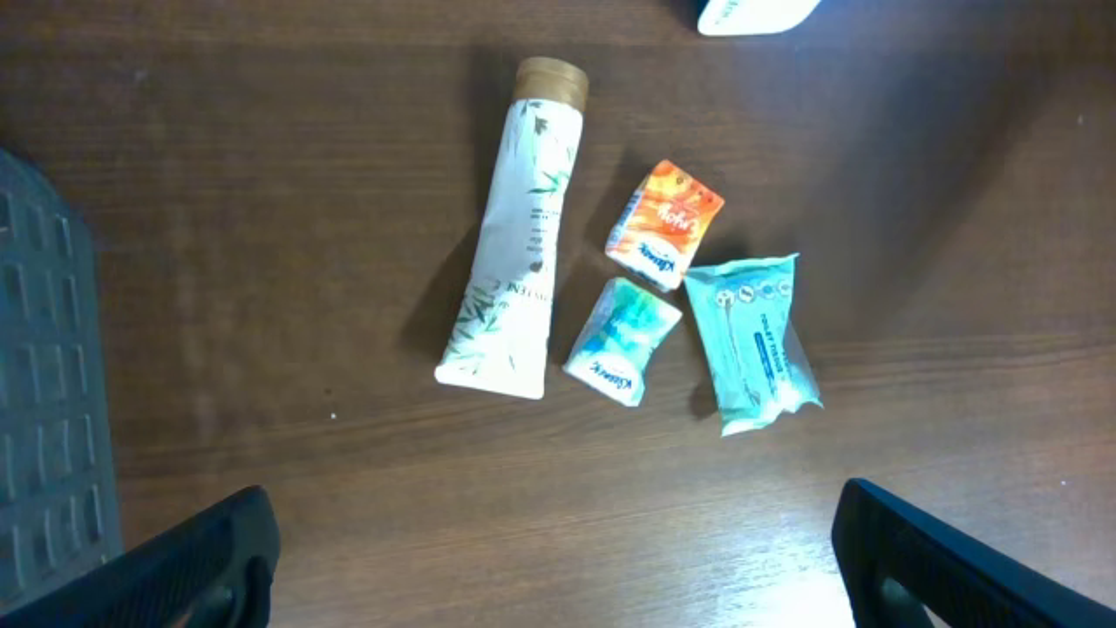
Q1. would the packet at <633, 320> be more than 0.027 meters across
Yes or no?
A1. Yes

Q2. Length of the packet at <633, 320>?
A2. 0.071 meters

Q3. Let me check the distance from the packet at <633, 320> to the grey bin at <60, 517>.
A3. 0.314 meters

